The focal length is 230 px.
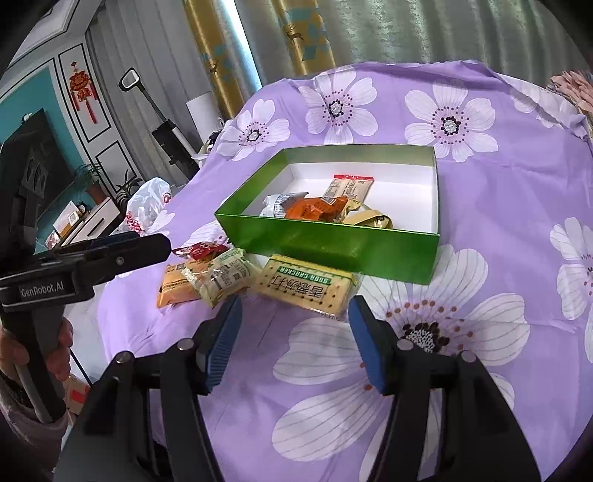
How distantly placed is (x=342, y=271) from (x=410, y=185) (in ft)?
0.69

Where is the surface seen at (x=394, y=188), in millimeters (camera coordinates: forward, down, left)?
(336, -86, -156)

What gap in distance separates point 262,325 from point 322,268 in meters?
0.09

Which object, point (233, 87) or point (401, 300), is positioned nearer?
point (401, 300)

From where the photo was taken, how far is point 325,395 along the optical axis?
156 mm

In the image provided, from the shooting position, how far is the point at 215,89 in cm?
105.7

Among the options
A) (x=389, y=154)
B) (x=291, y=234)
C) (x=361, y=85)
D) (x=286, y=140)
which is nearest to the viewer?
(x=291, y=234)

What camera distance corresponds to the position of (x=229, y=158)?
2.093 ft

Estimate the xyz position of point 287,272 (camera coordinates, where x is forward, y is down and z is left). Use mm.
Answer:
(245, 33, 11)

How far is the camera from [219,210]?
11.71 inches

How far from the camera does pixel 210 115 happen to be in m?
1.04

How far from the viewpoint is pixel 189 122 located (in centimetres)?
130.0

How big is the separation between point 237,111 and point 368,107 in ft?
3.07

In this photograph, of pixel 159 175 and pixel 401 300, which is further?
pixel 159 175

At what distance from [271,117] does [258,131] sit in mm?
68

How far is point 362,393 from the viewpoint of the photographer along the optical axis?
14.9cm

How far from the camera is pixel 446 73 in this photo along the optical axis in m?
0.32
